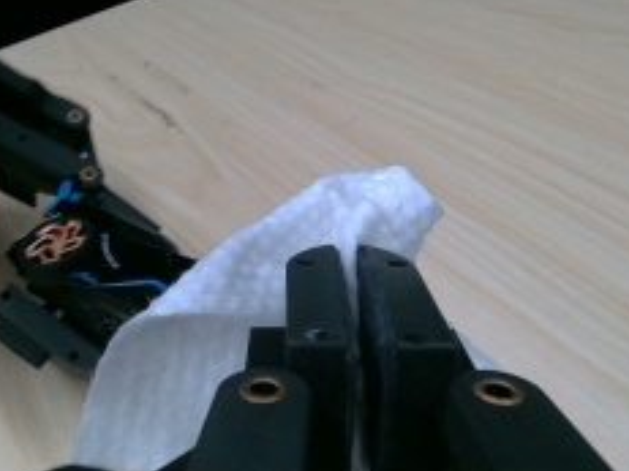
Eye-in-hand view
Tell me if the spot at pixel x=61, y=34 is nearer to the camera than 860 mm. yes
I'd like the distance from the camera to the spot at pixel x=181, y=4. Use a full sentence. Looking through the camera, the spot at pixel x=181, y=4 is about 462 mm away.
At what distance from the camera does the spot at pixel x=200, y=300 appear? Use a full sentence. The spot at pixel x=200, y=300 sits 108 mm from the camera.
please estimate depth for the spot at pixel x=491, y=265
Use a full sentence. The distance between the lens and the spot at pixel x=491, y=265 is 226 mm.
Let me check the distance from the spot at pixel x=200, y=300 to the spot at pixel x=63, y=58. Use a full sentence. Taking depth into account, the spot at pixel x=200, y=300 and the spot at pixel x=63, y=58 are 365 mm apart.
Is the spot at pixel x=159, y=175 nearer to the camera than the spot at pixel x=551, y=407, or the other way round? Use a full sentence. Of the spot at pixel x=159, y=175 and the spot at pixel x=551, y=407, the one nearer the lens is the spot at pixel x=551, y=407.
Where along the depth axis is the spot at pixel x=63, y=58, counting from the camera? Use a full sentence. The spot at pixel x=63, y=58 appears at a camera distance of 409 mm.
How much distance lies between the spot at pixel x=159, y=175 and the spot at pixel x=61, y=34, point to point? Use a full sentence. The straight-line distance between the spot at pixel x=159, y=175 and the spot at pixel x=61, y=34 is 227 mm.
